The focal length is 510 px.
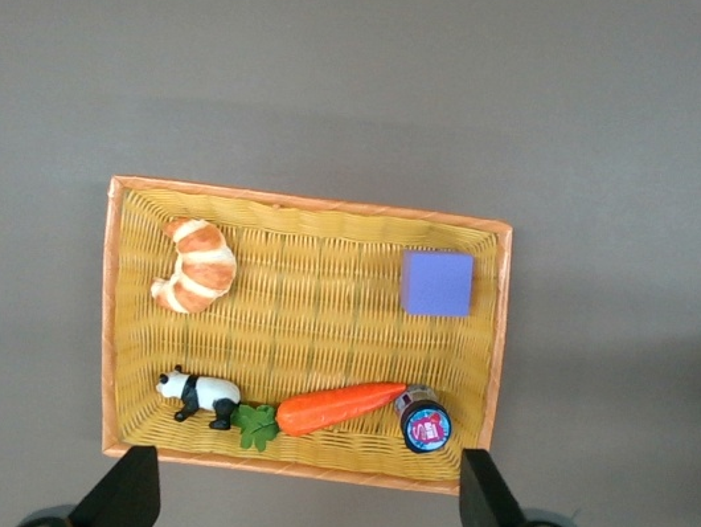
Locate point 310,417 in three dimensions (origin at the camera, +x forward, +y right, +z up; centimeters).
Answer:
(53.7, -4.3, -16.4)

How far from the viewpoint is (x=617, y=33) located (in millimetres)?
554

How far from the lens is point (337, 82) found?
551 mm

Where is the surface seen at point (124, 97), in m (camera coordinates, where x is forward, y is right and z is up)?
(0.547, -0.241, 0.177)

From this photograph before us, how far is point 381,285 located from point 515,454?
0.252 meters

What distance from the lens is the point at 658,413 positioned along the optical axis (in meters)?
0.585

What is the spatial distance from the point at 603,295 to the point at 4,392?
68.5cm

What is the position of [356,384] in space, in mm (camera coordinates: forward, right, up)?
(566, 6, -135)

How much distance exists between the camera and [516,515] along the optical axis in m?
0.114

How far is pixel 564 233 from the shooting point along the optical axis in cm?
56.8

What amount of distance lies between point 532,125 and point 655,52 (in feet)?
0.491

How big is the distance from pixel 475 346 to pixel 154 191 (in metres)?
0.361

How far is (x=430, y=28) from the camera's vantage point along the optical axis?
21.64 inches

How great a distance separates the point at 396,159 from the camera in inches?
21.98

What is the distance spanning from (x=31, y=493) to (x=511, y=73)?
71.7cm

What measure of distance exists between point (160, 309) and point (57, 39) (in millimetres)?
304

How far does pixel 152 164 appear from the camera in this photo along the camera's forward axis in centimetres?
55.3

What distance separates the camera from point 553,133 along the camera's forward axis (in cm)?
56.0
